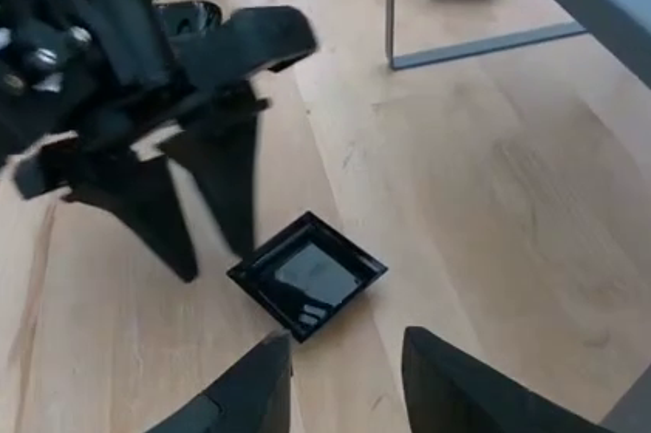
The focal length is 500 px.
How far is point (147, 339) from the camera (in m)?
0.27
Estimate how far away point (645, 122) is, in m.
0.33
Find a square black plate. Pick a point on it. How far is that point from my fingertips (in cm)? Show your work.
Where the fingertips would meet: pixel (342, 349), depth ≈ 10.9 cm
Square black plate: pixel (308, 272), depth ≈ 27.5 cm
Forward = object depth − fingertip depth = 27.5 − 10.9 = 16.6 cm
Right of the fingertips ≈ -0.2 cm
Down from the fingertips ≈ -1.3 cm
Total distance = √(forward² + right² + down²) = √(16.6² + (-0.2)² + (-1.3)²) = 16.7 cm
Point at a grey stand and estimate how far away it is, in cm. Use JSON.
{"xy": [458, 51], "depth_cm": 40.0}
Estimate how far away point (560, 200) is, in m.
0.29
